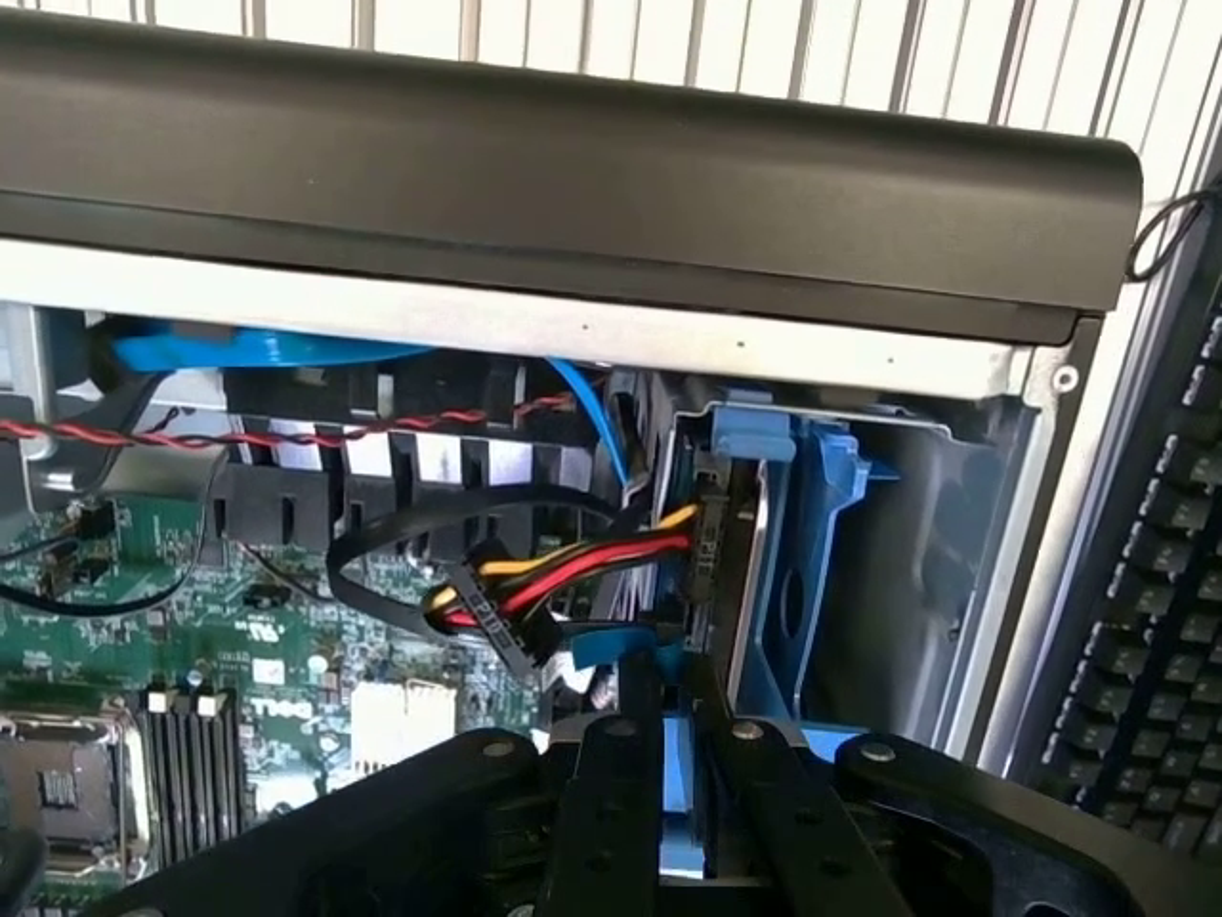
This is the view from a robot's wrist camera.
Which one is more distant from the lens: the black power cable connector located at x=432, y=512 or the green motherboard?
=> The green motherboard
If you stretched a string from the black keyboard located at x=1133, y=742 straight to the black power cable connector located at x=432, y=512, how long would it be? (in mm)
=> 320 mm
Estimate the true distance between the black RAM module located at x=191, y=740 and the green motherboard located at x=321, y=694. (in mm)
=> 65 mm
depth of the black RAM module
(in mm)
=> 334 mm
